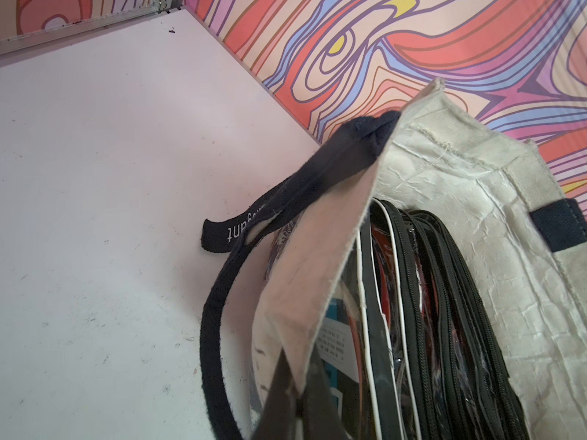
I'd like the distance from the camera to point x=417, y=322. Roughly is fine. Don't use digits.

two hundred nine millimetres

Could you estimate how far point x=207, y=33 is from the camera? Roughly is fine. Don't use digits.

four hundred twenty-two millimetres

If you stretched a string from point x=5, y=305 straight to point x=404, y=164, how long would it be? Roughly is fine. Don't use digits.

three hundred thirty-six millimetres

How far apart are point x=488, y=300 and point x=417, y=322 in real space, point to point? Roughly is fine. Don't use digits.

one hundred twenty-one millimetres

Looking at this photo, is point x=404, y=164 or point x=228, y=37 farther from where the picture was taken?

point x=228, y=37

What depth would a depth sensor at the camera report for point x=5, y=305? Roughly is fine. Don't use digits.

one hundred seventy-five millimetres

What is the distance between the camera and point x=488, y=300? Roughly is fine. Don't use digits.

two hundred sixty-seven millimetres

